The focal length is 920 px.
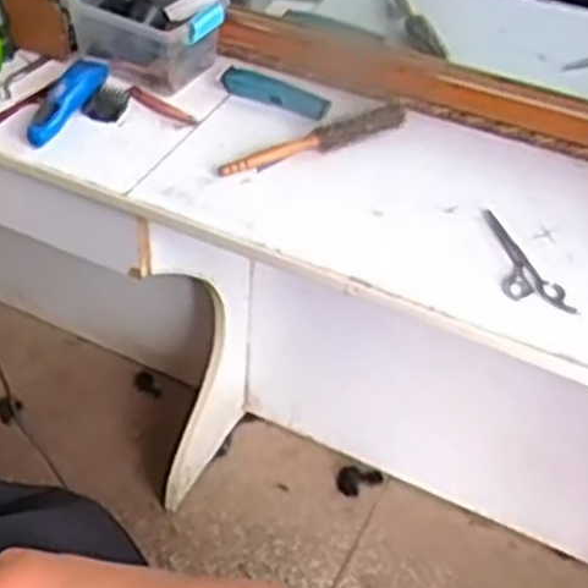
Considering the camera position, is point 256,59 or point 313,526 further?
point 313,526

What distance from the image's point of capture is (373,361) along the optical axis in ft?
4.993

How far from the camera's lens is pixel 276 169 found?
1.092 meters

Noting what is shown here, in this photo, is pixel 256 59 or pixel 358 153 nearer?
pixel 358 153

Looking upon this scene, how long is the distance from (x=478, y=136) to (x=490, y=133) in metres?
0.019

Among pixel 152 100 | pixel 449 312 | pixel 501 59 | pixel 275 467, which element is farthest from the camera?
pixel 275 467

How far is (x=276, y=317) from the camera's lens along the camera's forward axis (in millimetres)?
1552

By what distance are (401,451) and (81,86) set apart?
872 millimetres

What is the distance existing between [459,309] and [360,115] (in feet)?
1.008

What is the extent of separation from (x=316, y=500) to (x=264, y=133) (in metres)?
0.759

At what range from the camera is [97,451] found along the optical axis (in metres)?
1.748

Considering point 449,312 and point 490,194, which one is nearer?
point 449,312

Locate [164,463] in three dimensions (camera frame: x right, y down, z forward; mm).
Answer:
(-230, 301, 1615)

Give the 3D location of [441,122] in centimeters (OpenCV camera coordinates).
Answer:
(18.3, -21.3, 116.7)

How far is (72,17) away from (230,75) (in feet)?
0.726

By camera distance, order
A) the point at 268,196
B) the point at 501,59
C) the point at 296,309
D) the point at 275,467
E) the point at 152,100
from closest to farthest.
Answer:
the point at 268,196 → the point at 152,100 → the point at 501,59 → the point at 296,309 → the point at 275,467

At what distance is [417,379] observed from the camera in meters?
1.513

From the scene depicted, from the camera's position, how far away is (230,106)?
1.186 metres

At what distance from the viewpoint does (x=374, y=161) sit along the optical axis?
110.2 cm

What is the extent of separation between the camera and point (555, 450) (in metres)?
1.484

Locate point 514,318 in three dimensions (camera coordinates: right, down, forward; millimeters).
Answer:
(219, 24, 941)

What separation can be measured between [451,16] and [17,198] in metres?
0.708

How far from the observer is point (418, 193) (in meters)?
1.078
